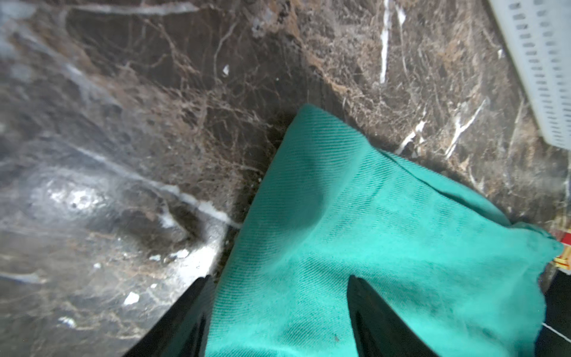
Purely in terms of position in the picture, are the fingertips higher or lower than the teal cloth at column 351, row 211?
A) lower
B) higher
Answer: A
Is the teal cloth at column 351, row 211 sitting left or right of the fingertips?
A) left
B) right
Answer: B
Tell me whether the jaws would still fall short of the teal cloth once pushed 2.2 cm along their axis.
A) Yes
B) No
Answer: A
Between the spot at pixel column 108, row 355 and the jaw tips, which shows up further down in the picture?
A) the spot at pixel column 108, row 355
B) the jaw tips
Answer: A
